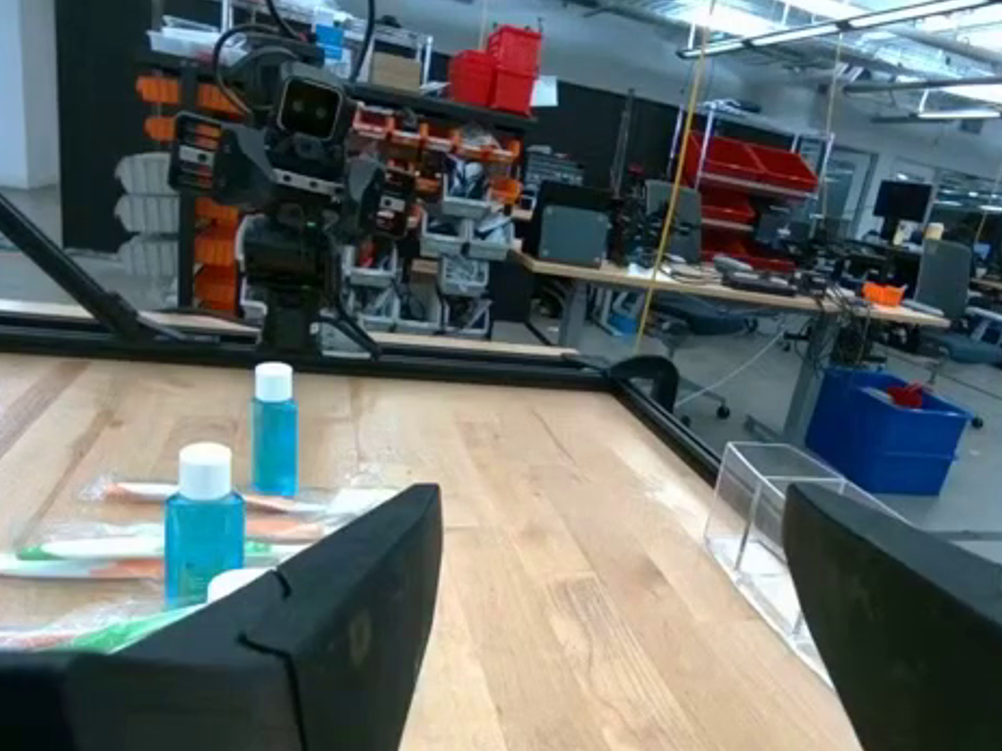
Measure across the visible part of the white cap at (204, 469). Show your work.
Real span ~ 2.5 cm
Edges: (204, 444), (204, 498)
Apparent span = 498 - 444 = 54 px
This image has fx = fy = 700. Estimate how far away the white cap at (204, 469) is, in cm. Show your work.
Distance from the camera = focal length * real span / apparent span = 700 * 2.5 / 54 = 32.4 cm
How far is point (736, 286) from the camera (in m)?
2.729
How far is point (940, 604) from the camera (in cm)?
7.0
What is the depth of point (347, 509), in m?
0.471
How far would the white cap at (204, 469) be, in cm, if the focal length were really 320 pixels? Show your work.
Distance from the camera = focal length * real span / apparent span = 320 * 2.5 / 54 = 14.8 cm
